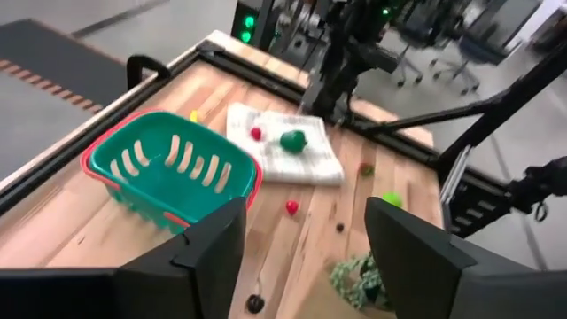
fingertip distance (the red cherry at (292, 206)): 44cm
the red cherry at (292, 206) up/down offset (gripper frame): 21cm down
